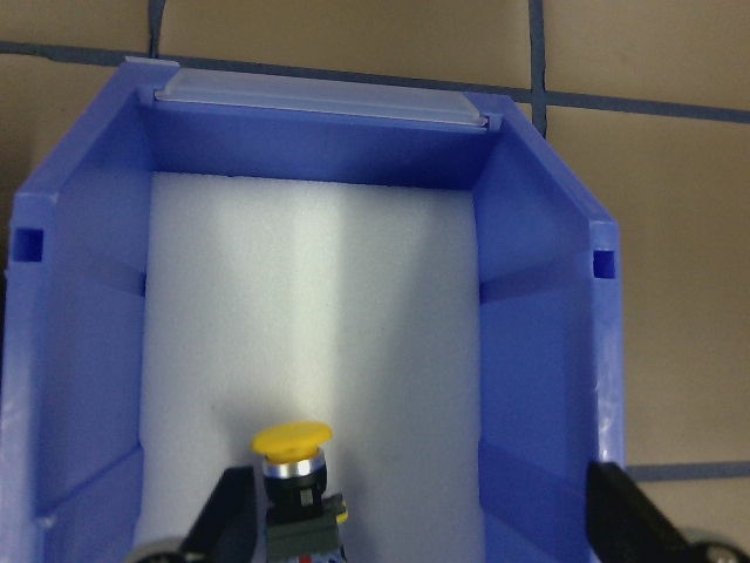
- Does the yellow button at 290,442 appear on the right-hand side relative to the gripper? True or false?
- False
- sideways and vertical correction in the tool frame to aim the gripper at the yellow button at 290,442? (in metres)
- It's 0.052 metres to the left and 0.025 metres down in the gripper's frame.
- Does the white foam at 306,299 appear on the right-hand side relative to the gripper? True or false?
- False
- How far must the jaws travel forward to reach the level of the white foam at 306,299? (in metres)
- The white foam at 306,299 is 0.132 metres ahead.
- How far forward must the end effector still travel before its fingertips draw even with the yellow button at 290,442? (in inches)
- 3.4 inches along the approach axis.
